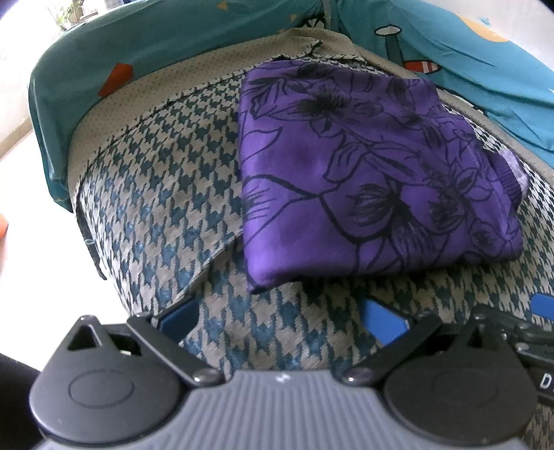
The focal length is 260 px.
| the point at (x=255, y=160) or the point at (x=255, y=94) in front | The point at (x=255, y=160) |
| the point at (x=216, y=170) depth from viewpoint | 0.219 metres |
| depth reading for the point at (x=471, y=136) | 0.195 metres |
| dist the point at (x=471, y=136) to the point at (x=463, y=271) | 0.139 metres |
